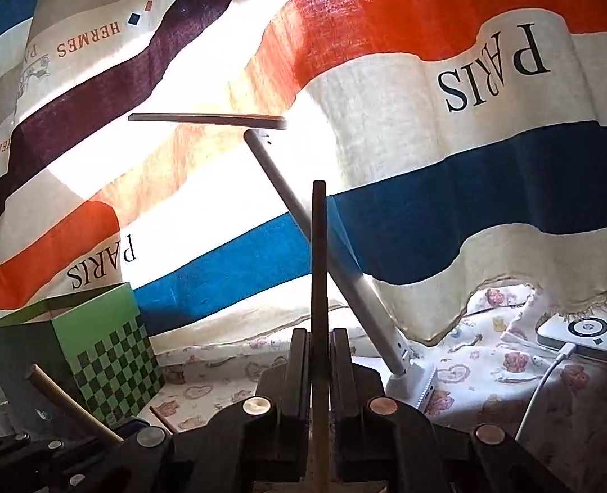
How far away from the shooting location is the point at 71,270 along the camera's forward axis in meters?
0.39

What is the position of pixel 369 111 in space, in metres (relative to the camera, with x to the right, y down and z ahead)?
(0.039, -0.082, 0.195)

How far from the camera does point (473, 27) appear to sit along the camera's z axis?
186mm

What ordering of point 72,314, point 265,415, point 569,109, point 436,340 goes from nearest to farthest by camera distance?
point 265,415
point 569,109
point 436,340
point 72,314

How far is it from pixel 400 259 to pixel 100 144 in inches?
13.96

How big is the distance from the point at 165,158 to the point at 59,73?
0.562 ft

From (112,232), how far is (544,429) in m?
0.52

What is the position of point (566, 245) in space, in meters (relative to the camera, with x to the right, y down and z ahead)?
(0.158, -0.001, 0.164)

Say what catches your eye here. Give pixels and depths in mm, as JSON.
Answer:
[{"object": "white charger", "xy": [586, 337], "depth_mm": 218}]

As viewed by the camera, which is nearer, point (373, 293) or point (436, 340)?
point (436, 340)

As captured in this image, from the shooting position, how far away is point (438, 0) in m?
0.21

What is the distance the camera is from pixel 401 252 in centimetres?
20.7

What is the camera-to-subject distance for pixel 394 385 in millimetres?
236

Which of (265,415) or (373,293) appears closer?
(265,415)

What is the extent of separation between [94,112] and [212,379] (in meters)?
0.34

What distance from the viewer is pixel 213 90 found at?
30.9 centimetres

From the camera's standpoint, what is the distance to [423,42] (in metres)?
0.22

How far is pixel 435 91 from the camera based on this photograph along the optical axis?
0.762 feet
